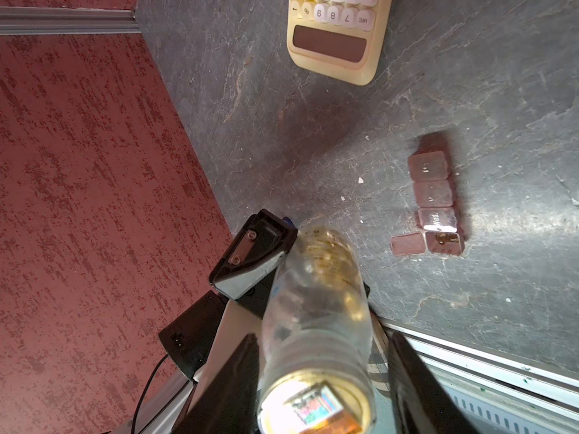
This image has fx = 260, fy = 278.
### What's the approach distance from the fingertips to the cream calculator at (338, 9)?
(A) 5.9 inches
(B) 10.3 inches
(B) 10.3 inches

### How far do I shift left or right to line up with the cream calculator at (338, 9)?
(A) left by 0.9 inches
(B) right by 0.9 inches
(B) right by 0.9 inches

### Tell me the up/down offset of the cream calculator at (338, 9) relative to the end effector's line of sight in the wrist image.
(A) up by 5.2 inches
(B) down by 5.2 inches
(A) up by 5.2 inches

